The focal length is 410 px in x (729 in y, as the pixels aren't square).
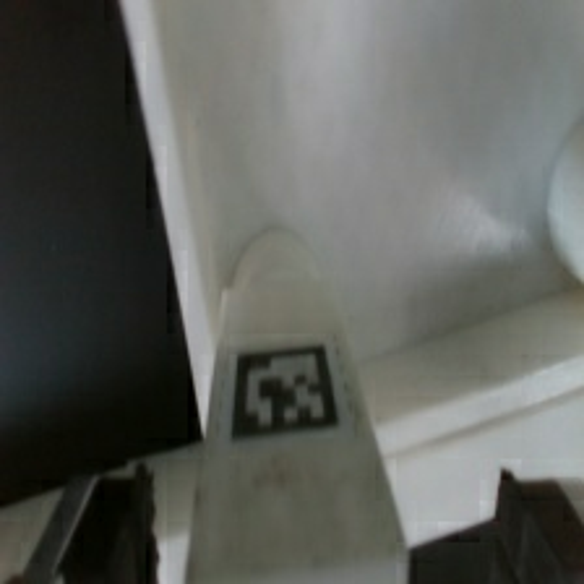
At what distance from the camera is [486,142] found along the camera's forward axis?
0.464 feet

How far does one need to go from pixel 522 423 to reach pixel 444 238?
0.138ft

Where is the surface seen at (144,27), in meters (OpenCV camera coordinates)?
(-0.037, -0.036, 0.102)

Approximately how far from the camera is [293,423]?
7.9cm

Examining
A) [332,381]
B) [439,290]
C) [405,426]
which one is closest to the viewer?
[332,381]

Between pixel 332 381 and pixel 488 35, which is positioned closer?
pixel 332 381

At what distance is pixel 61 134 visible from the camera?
0.132 m

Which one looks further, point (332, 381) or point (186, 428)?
point (186, 428)

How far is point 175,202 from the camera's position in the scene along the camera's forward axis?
111mm

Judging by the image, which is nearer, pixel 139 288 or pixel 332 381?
pixel 332 381

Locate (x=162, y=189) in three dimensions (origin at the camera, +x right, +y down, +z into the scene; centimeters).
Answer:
(-3.6, -1.5, 11.0)

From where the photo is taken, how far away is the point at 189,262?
0.375 feet

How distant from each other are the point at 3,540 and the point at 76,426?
0.033 m

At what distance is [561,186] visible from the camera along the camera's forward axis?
0.141 meters

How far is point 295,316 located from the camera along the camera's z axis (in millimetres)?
103

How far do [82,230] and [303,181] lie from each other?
0.245 feet

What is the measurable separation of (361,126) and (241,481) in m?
0.088

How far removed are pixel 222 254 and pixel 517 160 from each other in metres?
0.104

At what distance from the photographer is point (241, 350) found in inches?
3.76

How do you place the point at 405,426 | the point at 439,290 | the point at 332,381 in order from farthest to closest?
the point at 439,290 → the point at 405,426 → the point at 332,381

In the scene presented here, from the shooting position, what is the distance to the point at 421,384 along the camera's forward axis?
139 millimetres

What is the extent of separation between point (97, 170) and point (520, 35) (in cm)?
14.0

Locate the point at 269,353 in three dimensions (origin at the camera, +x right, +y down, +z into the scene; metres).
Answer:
(-0.006, 0.008, 0.094)
